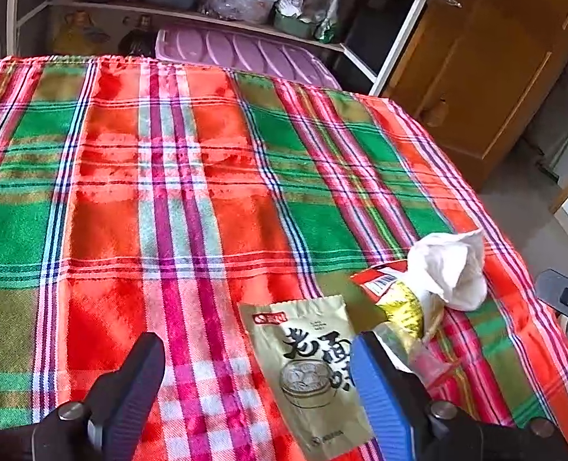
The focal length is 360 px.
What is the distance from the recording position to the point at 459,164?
4.799ft

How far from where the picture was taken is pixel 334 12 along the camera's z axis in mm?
1032

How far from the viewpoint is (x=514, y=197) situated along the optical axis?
1958 mm

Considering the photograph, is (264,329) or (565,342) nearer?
(264,329)

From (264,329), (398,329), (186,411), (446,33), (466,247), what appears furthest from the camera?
(446,33)

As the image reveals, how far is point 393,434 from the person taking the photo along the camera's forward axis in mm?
76

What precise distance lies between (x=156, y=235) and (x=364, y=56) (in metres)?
1.136

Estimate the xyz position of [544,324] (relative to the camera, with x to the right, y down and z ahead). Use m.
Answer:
(0.239, 0.082, 0.259)

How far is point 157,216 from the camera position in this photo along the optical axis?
193mm

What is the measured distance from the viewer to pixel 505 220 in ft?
5.433

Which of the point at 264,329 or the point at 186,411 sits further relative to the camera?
the point at 264,329

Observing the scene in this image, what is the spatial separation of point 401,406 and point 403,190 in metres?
0.262

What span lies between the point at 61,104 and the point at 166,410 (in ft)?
0.790

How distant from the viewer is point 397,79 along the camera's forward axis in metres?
1.100

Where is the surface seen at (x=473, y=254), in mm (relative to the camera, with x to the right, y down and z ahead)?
(128, 15, 220)

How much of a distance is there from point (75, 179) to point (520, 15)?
1.455 m

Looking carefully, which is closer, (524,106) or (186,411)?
(186,411)

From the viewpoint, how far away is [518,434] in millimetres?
65

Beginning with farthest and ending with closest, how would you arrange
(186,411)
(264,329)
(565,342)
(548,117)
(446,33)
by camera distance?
(548,117), (446,33), (565,342), (264,329), (186,411)

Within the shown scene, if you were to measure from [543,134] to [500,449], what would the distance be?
3.717 metres

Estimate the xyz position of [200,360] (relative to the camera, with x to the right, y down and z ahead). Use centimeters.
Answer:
(-3.5, 5.6, 14.6)

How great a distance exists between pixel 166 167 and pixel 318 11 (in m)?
1.070

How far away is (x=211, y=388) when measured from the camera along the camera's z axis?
0.456 ft
